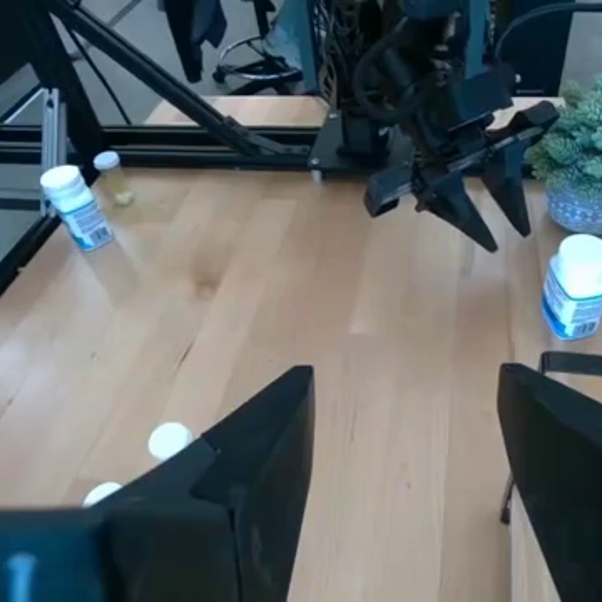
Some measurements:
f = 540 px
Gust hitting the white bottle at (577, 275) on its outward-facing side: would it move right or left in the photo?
Left.
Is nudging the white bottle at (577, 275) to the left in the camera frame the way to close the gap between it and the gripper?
Yes.
